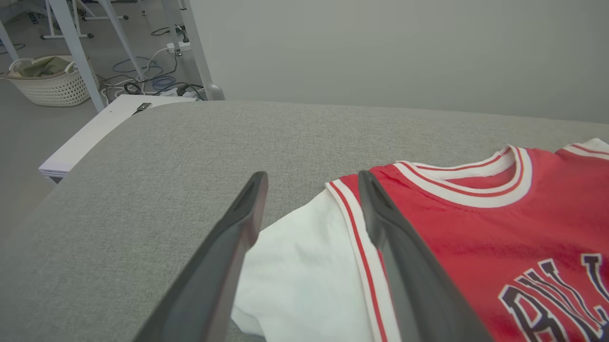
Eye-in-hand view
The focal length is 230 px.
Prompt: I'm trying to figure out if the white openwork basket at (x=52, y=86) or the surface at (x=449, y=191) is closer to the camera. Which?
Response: the surface at (x=449, y=191)

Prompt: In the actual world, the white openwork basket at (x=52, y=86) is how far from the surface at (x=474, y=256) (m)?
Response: 1.414 m

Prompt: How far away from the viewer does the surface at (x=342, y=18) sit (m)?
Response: 0.468 m

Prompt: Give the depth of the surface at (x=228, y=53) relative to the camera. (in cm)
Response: 55.9 cm

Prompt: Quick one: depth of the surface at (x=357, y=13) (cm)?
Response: 45.8 cm

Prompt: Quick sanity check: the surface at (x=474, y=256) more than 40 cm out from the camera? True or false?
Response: false

